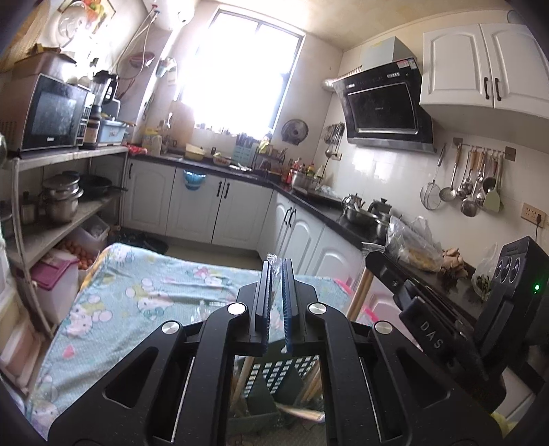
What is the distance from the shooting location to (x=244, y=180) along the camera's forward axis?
1681 mm

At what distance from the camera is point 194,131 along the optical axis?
75.36 inches

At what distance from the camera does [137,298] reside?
1.199ft

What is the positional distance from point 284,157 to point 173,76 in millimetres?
1491

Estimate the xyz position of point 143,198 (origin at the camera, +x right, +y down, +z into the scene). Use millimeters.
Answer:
(-1045, -166, 1455)

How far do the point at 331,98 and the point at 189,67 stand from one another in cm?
167.0

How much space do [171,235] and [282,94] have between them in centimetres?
189.2

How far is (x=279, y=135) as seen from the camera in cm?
217.0

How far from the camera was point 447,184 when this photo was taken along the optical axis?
34.62 inches

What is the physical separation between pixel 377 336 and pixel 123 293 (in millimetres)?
491

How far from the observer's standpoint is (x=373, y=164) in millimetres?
1494

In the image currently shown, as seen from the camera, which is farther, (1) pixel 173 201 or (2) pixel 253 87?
(2) pixel 253 87

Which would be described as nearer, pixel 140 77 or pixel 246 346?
pixel 246 346

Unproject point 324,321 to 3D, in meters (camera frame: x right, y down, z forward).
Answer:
(0.020, 0.040, 0.074)

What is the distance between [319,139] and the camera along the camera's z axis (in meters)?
2.283

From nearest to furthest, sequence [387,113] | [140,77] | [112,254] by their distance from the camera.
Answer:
[112,254]
[387,113]
[140,77]

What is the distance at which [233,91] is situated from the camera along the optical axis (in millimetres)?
1970
